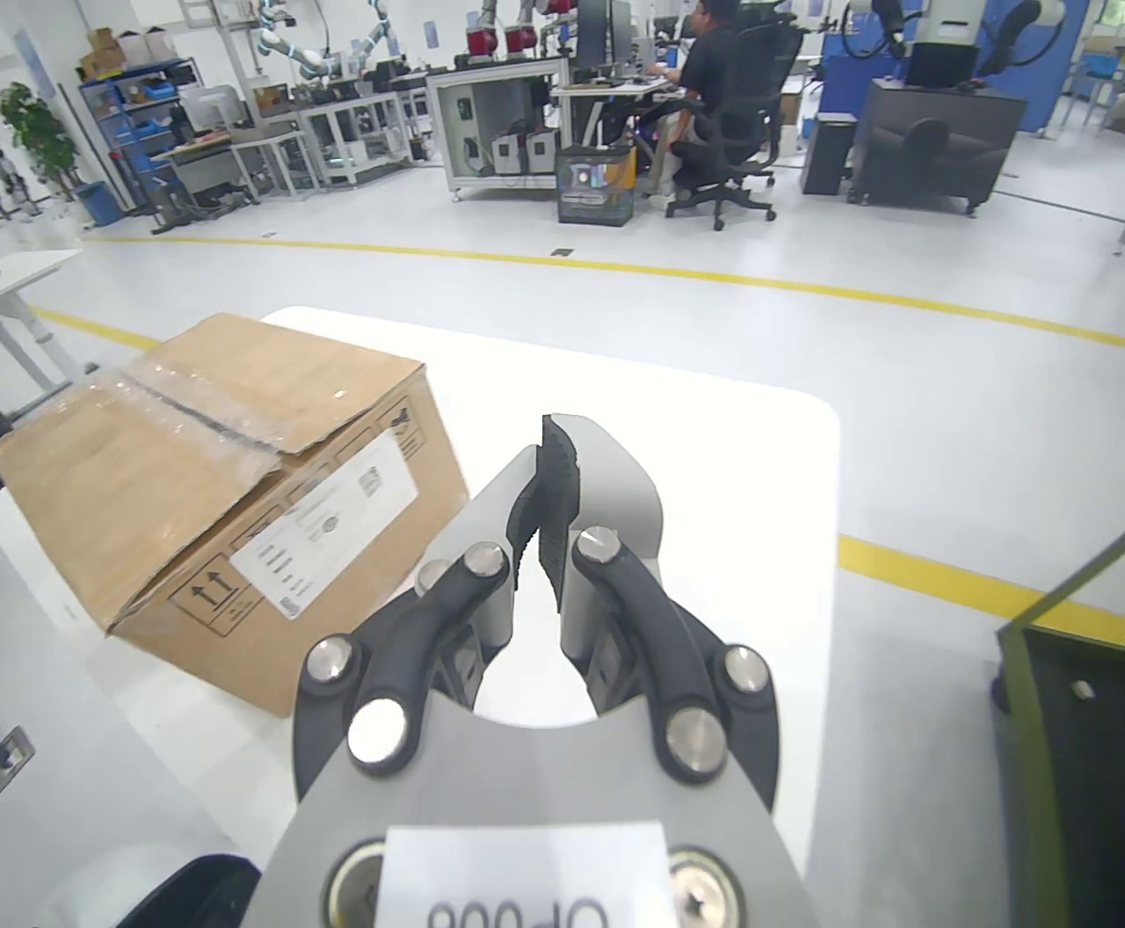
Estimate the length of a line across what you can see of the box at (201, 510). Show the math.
Actual size ≈ 24.1 cm
Edge pixels: (101, 627), (344, 345)
Apparent size = sqrt((344 - 101)^2 + (627 - 345)^2) = 372 px
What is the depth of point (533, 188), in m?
3.44
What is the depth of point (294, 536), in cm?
27.6
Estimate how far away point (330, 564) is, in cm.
30.9
